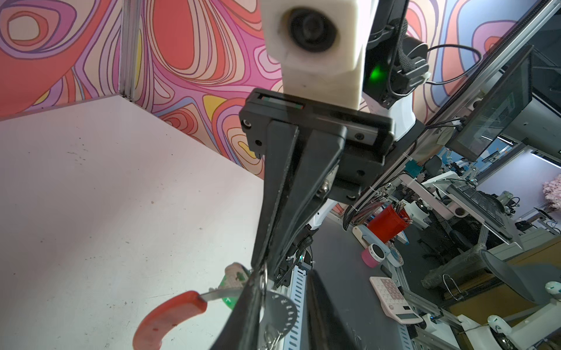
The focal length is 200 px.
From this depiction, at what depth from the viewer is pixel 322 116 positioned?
127 millimetres

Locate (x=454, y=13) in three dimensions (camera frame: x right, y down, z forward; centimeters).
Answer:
(45.2, -39.0, 51.5)

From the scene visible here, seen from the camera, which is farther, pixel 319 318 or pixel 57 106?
pixel 57 106

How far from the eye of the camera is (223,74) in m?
0.690

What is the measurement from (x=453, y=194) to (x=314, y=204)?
51.0 centimetres

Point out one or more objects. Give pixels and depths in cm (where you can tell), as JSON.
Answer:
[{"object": "red segment", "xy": [169, 315], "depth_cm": 11.8}, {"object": "grey perforated disc", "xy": [279, 309]}]

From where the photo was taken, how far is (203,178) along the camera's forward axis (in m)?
0.644

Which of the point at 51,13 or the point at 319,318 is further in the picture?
the point at 51,13

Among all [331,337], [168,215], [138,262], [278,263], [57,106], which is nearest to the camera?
[331,337]

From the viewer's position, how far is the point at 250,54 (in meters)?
0.645

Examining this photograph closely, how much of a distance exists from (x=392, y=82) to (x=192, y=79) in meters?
0.720

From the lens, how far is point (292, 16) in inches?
2.56

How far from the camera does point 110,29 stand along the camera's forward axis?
2.074 feet

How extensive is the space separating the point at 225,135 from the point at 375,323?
0.780m

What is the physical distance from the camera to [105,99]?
2.234ft

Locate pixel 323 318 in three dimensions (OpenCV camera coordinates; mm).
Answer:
(14, 46, 66)

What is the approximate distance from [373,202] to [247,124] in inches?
31.69

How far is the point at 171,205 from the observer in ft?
1.717
